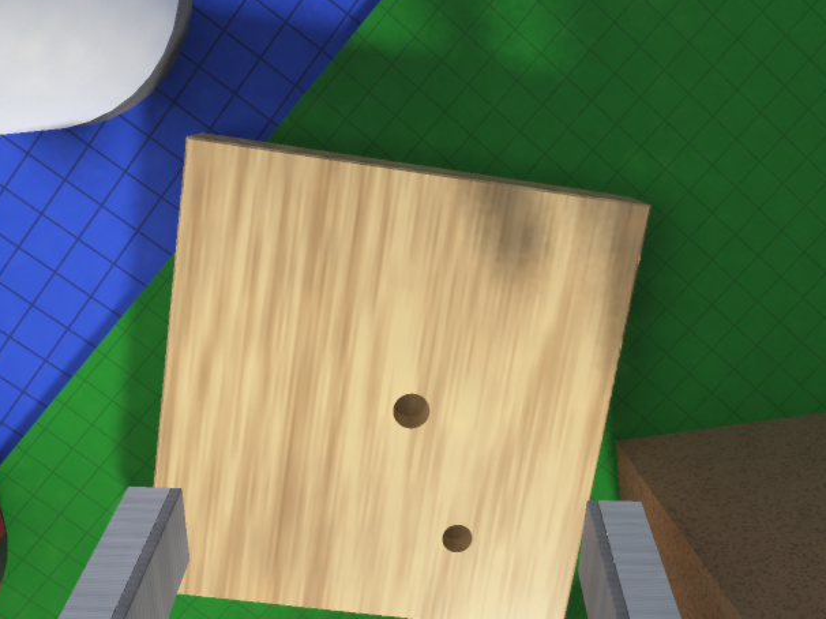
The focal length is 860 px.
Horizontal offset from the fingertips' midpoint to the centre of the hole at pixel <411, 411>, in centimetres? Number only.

1.3

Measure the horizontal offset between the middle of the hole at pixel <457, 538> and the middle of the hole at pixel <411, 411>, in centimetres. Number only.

3.4

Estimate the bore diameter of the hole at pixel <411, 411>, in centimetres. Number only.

0.9

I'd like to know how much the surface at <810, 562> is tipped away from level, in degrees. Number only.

90

